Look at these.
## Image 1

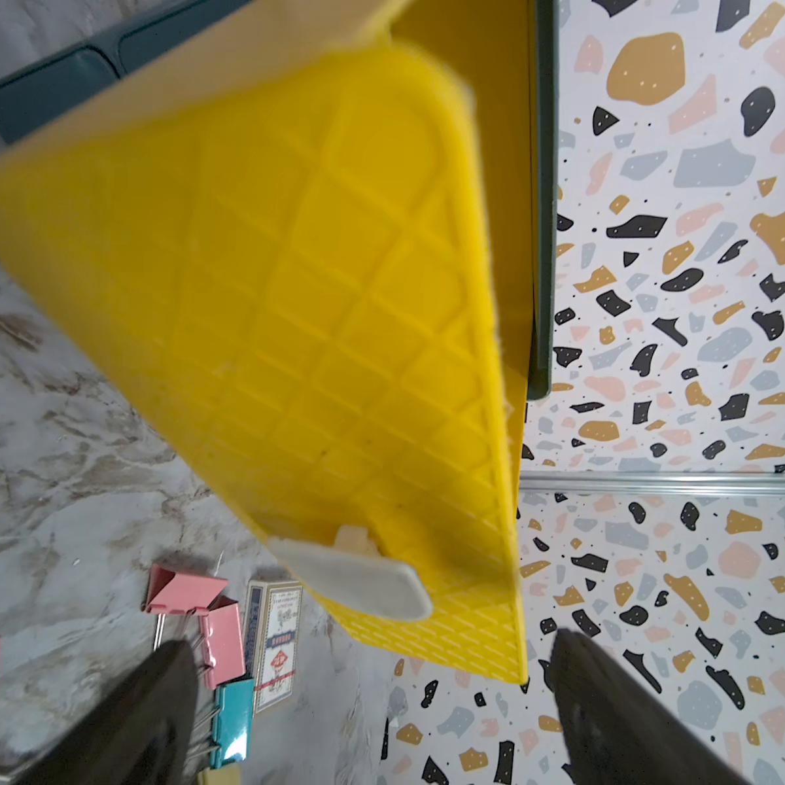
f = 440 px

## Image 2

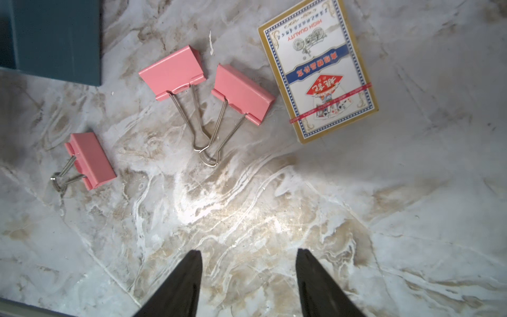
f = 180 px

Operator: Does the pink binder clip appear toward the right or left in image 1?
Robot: left
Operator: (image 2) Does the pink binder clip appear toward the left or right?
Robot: left
